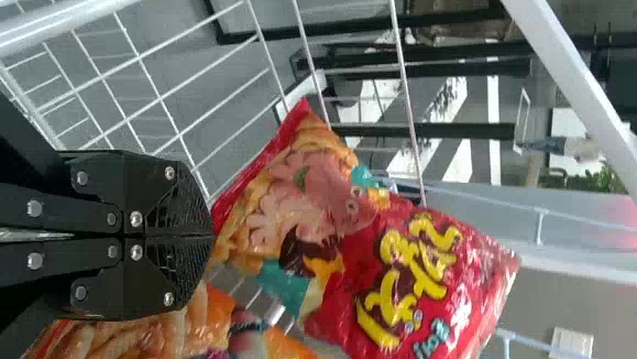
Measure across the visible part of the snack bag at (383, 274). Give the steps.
True span ≈ 21.1 cm
Edge pixels: (250, 164), (479, 353)
Span in the image = √((479 - 250)² + (353 - 164)²) = 297 px
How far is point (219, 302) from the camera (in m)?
0.220
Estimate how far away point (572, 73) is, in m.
0.253
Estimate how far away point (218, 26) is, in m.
1.482
